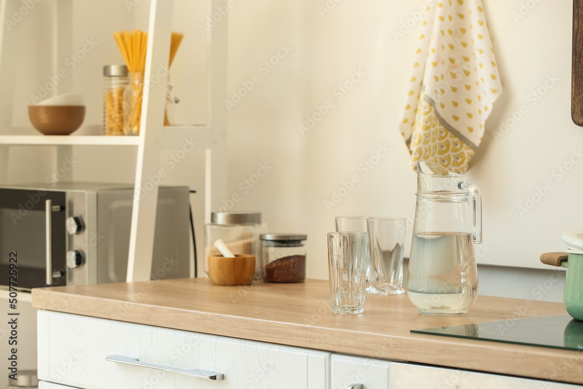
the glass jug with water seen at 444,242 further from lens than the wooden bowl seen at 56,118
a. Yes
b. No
b
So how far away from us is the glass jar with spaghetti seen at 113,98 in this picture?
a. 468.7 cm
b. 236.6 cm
b
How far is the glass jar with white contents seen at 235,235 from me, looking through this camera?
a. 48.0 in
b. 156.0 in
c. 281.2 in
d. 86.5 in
d
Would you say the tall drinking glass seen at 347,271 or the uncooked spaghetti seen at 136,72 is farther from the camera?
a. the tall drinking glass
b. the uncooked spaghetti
b
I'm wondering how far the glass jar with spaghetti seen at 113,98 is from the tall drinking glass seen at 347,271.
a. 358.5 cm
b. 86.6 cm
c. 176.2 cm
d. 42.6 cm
b
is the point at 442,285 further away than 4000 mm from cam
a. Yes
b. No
b
